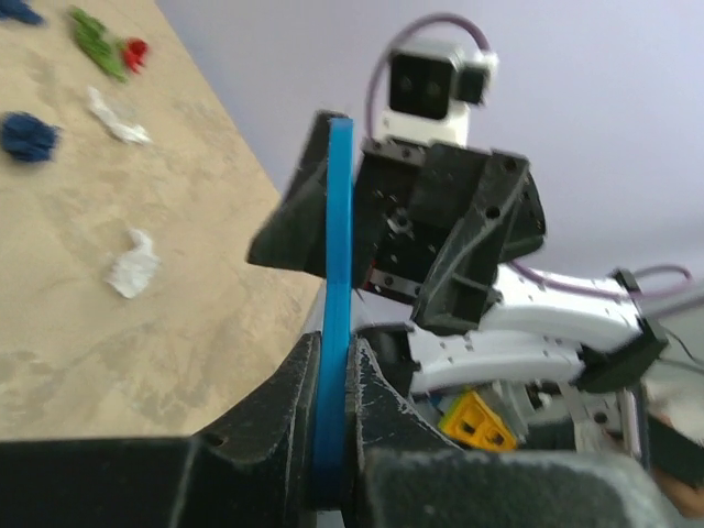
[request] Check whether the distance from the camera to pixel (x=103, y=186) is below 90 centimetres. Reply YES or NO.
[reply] YES.
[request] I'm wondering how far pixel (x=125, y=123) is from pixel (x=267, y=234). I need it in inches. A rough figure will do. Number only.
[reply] 15
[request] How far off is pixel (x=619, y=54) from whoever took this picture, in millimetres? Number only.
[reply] 610
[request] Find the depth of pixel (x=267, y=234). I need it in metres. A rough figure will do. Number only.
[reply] 0.23
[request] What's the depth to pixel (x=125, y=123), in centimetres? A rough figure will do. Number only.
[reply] 51
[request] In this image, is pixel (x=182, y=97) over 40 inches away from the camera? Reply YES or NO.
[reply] NO.
